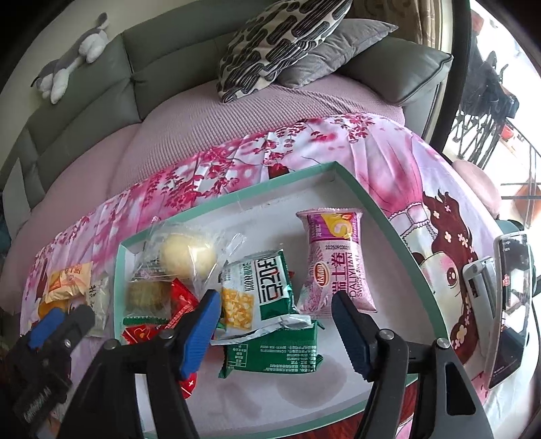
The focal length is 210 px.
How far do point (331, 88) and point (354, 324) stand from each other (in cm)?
51.6

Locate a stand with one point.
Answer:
[480,309]

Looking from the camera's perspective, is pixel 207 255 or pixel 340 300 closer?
pixel 340 300

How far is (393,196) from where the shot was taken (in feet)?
0.708

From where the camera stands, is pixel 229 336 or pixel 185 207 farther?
pixel 185 207

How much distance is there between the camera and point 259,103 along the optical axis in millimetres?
379

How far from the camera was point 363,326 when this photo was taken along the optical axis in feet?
0.255

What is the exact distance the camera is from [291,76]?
0.379 meters

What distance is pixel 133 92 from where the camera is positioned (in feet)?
1.886

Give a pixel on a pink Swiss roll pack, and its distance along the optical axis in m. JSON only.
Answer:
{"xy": [338, 260], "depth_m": 0.152}

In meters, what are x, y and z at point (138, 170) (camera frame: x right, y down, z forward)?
(-0.287, -0.145, 0.355)

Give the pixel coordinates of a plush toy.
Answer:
(74, 57)

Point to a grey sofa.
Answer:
(135, 68)

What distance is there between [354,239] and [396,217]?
0.266 feet

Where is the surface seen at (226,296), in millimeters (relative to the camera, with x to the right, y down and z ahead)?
(-33, 40, 136)

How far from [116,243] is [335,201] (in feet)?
1.015

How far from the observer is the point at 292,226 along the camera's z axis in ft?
0.714

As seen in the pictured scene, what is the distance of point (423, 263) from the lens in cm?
16.9

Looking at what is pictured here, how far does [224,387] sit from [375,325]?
14.2 centimetres

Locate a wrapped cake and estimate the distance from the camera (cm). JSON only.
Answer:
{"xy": [149, 297], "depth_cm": 17.5}

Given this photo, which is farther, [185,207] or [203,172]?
[203,172]

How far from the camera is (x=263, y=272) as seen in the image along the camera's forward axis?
0.147 metres
